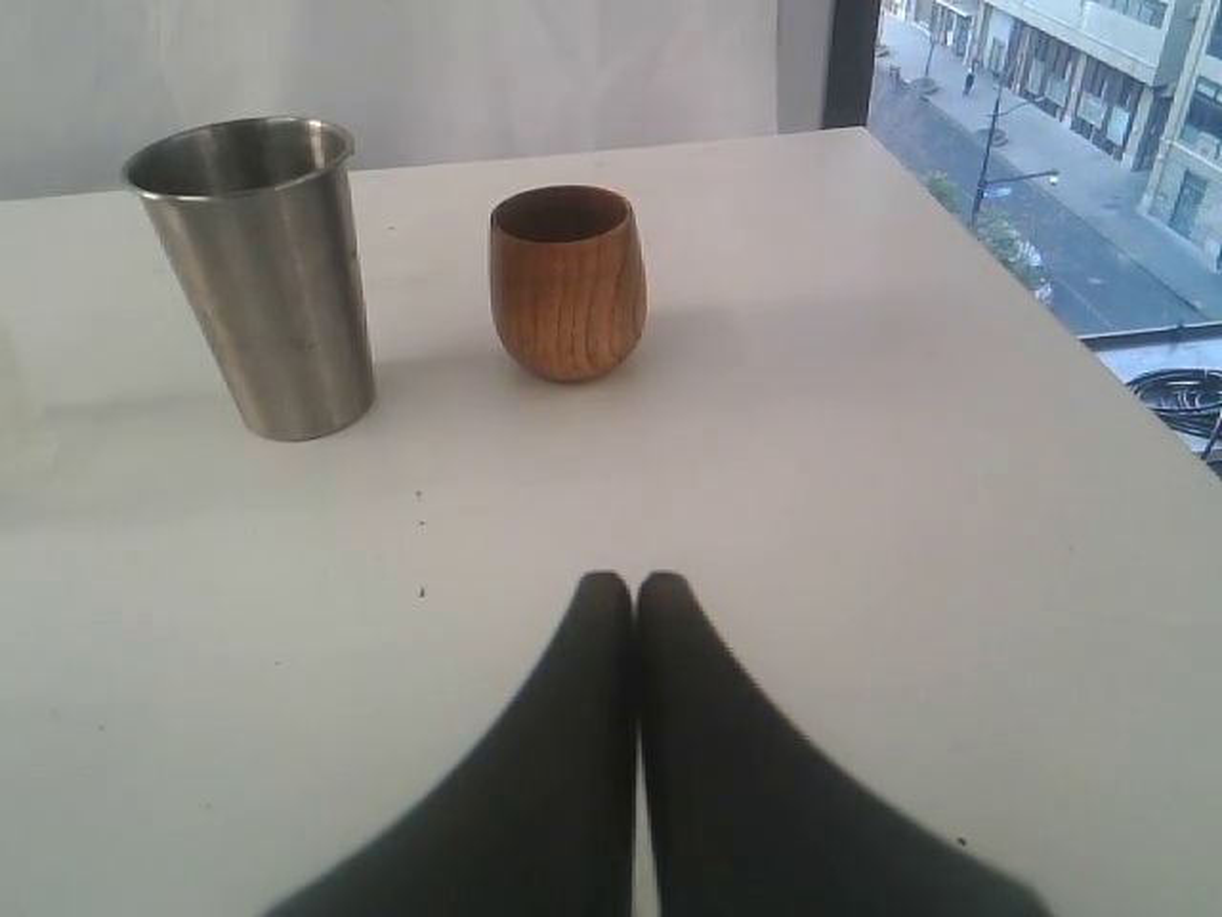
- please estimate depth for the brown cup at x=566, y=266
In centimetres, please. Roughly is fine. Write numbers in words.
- Forty-three centimetres.
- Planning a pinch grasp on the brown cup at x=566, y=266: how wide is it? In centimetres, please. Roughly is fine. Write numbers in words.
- Seven centimetres.
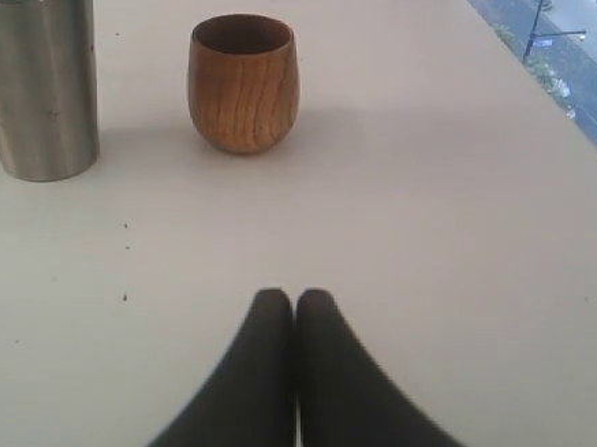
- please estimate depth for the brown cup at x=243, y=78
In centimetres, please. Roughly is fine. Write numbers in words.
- Forty-one centimetres.
